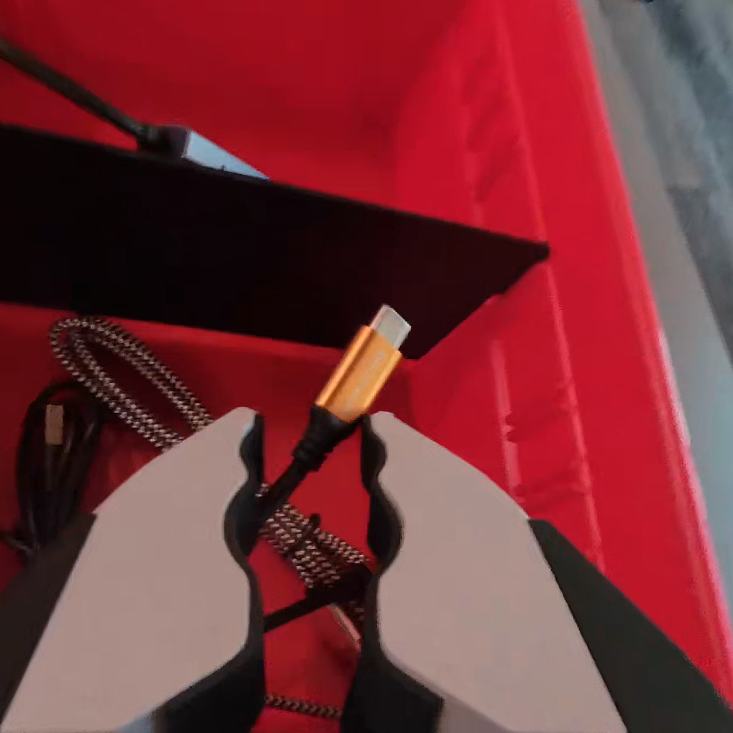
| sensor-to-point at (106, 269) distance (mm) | 177 |
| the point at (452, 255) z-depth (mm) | 183 |
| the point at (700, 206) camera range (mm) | 1699 |
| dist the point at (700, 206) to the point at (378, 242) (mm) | 1785 |
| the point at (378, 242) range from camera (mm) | 176 |
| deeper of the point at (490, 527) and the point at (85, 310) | point at (85, 310) |
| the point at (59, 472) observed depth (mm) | 162 |
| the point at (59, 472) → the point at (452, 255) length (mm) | 134 |
